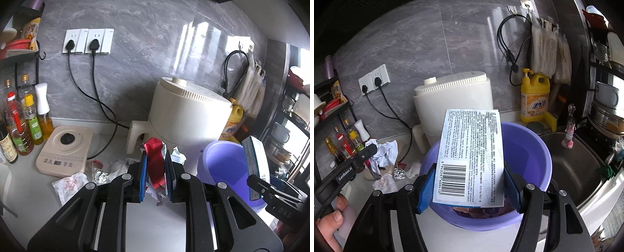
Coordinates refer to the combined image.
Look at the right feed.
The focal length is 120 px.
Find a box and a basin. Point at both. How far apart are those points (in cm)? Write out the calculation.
Box: at (471, 153), depth ~ 11.2 cm
Basin: at (533, 155), depth ~ 18.0 cm
Difference across the image ~ 10.9 cm
Depth difference = 18.0 - 11.2 = 6.8 cm
Distance = sqrt(difference across the image**2 + depth difference**2) = sqrt(10.9**2 + 6.8**2) = 12.8 cm
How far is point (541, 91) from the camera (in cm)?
40.6
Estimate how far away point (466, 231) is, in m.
0.198
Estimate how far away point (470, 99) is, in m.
0.246
